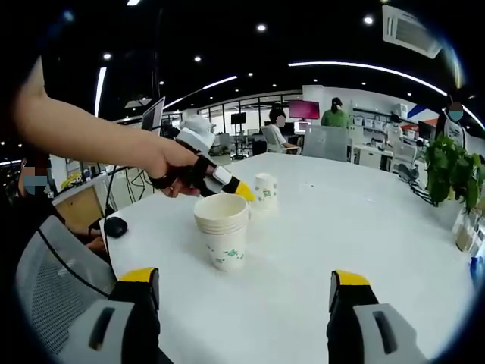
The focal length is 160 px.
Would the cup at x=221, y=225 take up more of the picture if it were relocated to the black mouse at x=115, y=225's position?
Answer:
No.
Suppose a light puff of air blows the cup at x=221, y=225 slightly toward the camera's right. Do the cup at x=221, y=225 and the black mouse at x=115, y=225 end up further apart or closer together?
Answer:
Further apart.
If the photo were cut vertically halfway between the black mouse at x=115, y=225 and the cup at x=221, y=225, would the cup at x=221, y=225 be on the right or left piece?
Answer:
Right.
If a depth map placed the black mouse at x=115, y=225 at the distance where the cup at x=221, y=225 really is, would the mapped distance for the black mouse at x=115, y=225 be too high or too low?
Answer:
Too low.
